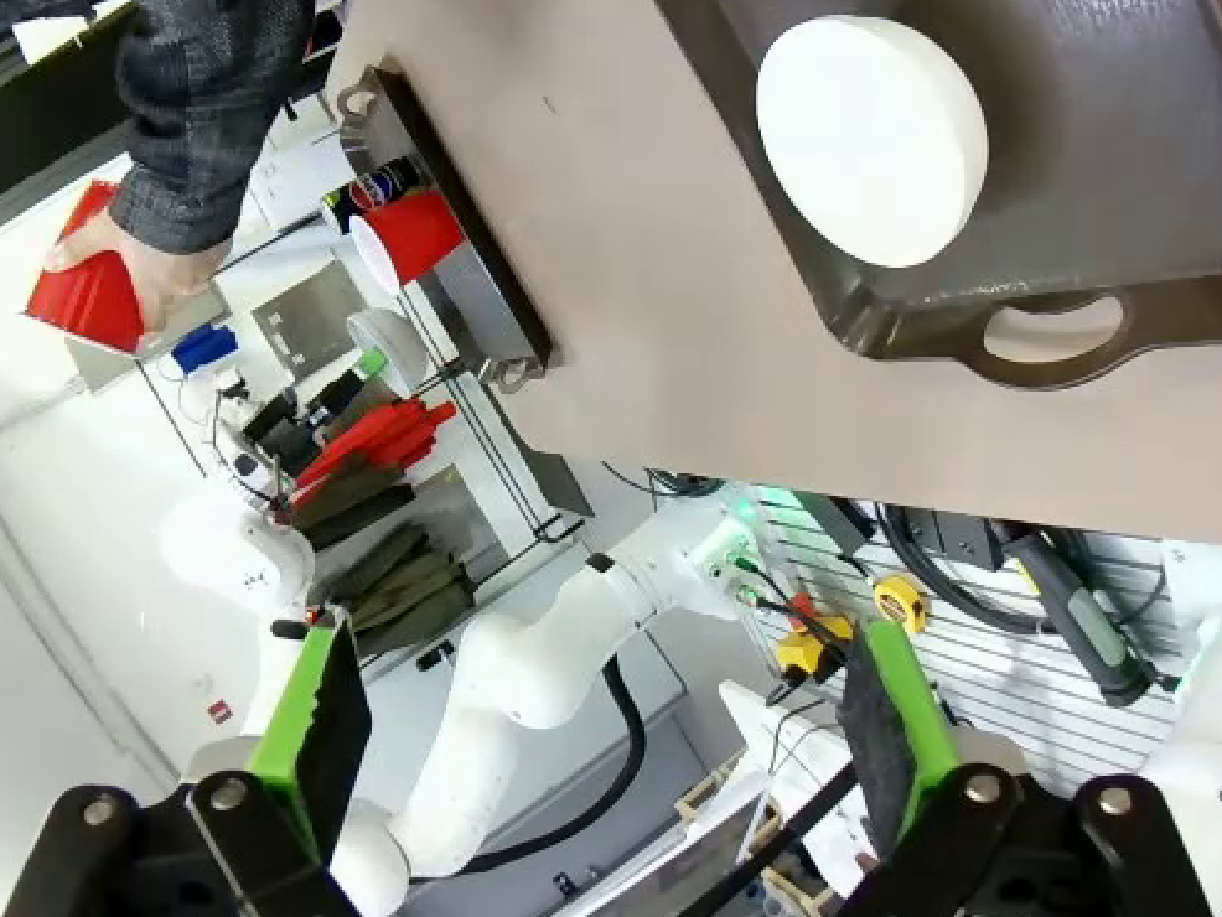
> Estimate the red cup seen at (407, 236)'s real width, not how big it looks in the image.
That'd be about 8.5 cm.
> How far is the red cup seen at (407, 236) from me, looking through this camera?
The red cup seen at (407, 236) sits about 95.2 cm away.
